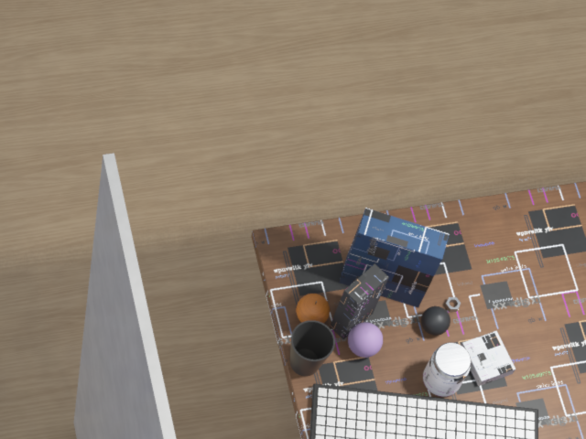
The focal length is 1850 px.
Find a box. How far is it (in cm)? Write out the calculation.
Location: (396, 255)
Edges: (352, 245), (435, 271)
Size in pixels = √((435 - 352)² + (271 - 245)²) = 87 px
Actual size ≈ 16.2 cm
Distance = focal length × actual size / size in pixels = 1850 × 16.2 / 87 = 344.5 cm
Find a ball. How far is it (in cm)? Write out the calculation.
Location: (435, 320)
Edges: (421, 321), (450, 321)
Size in pixels = 450 - 421 = 29 px
Actual size ≈ 5.4 cm
Distance = focal length × actual size / size in pixels = 1850 × 5.4 / 29 = 344.5 cm
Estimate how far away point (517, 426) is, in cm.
350.4
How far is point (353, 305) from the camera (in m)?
3.425
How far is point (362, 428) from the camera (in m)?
3.457
